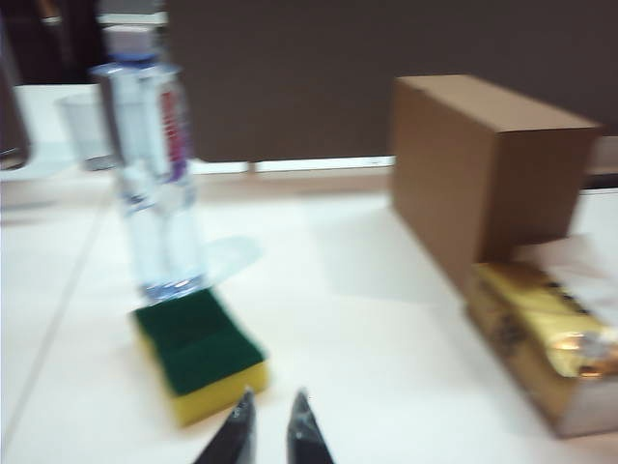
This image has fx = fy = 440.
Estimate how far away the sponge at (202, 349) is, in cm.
30.7
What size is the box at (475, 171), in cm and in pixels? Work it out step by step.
True span ≈ 19.8 cm
Endpoints: (443, 270), (503, 89)
Apparent span = sqrt((503 - 443)^2 + (270 - 89)^2) = 191 px
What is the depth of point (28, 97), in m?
1.103
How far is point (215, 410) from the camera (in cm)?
30.6
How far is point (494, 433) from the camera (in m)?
0.301
